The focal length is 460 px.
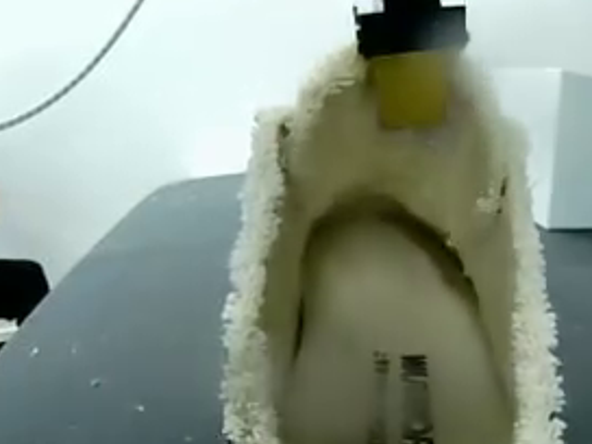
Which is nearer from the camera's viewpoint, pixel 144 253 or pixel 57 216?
pixel 144 253

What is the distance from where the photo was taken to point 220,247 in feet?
1.184

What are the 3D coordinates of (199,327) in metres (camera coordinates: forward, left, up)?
(0.233, 0.052, -0.052)

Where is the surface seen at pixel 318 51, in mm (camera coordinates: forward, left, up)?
(1371, -46, 533)

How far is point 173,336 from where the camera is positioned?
0.227 metres

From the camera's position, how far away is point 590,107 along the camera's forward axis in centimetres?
32.4

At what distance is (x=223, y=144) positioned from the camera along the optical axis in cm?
143.6

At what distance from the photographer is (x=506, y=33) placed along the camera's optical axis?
53.01 inches

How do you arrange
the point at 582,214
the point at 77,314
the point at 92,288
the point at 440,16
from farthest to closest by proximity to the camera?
the point at 582,214 > the point at 92,288 > the point at 77,314 > the point at 440,16

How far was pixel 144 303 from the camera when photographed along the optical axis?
0.272m

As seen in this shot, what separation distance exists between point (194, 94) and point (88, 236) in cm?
61.3

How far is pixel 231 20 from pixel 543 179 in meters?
1.206

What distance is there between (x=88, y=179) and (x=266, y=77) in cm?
67.9

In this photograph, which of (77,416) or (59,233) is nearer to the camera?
(77,416)

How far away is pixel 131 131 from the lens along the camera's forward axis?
142.3 centimetres

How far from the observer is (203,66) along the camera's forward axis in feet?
4.472

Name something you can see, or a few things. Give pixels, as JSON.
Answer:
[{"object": "insole", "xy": [399, 371]}, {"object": "tongue", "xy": [403, 149]}]

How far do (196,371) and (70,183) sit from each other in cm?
150.5
